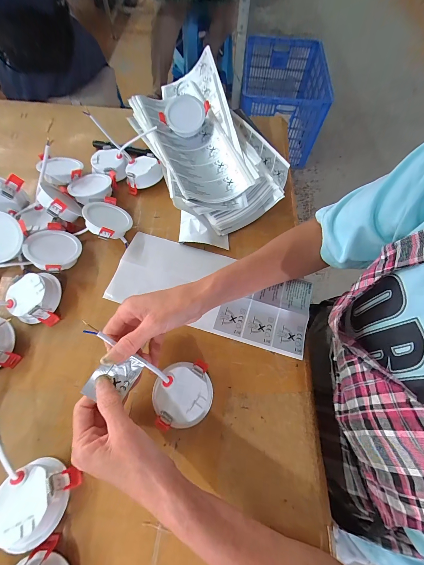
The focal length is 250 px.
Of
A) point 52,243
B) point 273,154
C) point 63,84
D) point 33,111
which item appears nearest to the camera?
point 52,243

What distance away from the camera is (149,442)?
0.221 m

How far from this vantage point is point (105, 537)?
0.836ft

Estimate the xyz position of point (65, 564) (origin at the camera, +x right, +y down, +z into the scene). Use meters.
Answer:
(-0.142, 0.273, 0.238)

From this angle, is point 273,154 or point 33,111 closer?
point 273,154

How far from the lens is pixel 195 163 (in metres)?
0.438

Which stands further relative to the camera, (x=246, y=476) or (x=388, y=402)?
(x=246, y=476)

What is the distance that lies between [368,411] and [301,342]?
128 millimetres

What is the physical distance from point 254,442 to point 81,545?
0.669 ft

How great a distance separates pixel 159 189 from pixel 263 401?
386 mm

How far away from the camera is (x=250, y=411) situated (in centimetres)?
30.5

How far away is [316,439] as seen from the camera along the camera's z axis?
0.967 ft

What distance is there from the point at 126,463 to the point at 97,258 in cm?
29.4

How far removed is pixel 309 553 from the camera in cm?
23.0

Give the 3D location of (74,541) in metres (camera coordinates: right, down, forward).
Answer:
(-0.141, 0.266, 0.252)

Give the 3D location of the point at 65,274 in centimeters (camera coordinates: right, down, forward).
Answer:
(-22.4, -1.2, 37.6)

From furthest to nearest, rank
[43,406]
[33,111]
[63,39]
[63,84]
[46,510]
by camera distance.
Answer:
[63,84] > [63,39] > [33,111] > [43,406] > [46,510]

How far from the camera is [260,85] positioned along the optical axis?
194.9 centimetres

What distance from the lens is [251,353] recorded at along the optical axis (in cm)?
33.5

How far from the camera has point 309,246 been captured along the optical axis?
1.124 feet

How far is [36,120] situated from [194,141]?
1.235 feet

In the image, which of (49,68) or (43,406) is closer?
(43,406)

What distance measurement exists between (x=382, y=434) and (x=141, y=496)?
0.683 ft
